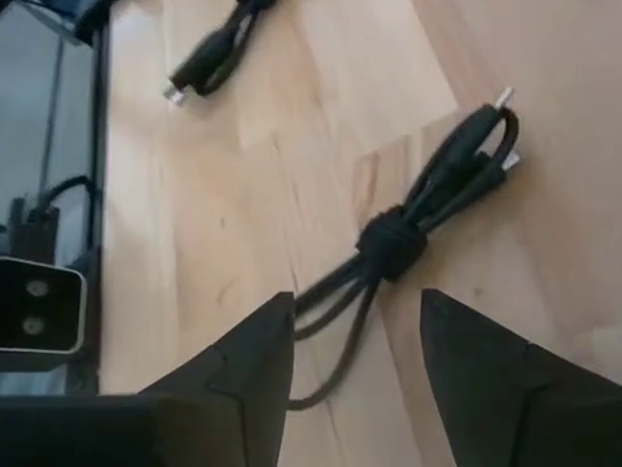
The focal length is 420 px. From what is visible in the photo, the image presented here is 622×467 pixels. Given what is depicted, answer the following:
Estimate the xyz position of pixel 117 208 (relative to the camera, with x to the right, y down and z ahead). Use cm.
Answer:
(-10.9, -1.4, 23.9)

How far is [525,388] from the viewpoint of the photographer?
0.199 ft

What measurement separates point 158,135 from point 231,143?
0.061 meters

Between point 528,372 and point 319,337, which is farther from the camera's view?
point 319,337

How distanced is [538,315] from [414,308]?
0.035 meters

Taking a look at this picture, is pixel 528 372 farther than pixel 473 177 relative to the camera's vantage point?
No

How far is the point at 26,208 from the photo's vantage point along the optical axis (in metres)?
0.223

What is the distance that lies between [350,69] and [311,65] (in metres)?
0.022

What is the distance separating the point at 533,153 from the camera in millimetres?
123

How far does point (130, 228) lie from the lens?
0.740ft

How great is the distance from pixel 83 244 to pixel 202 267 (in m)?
0.094

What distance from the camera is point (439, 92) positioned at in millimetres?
146

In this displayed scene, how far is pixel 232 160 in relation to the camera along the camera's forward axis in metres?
0.196

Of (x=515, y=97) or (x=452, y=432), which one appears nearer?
(x=452, y=432)

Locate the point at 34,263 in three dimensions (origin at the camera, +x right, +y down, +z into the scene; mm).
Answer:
(-131, 14, 200)

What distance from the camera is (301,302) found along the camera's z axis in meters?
0.149

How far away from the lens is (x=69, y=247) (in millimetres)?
233

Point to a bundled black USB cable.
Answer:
(408, 223)
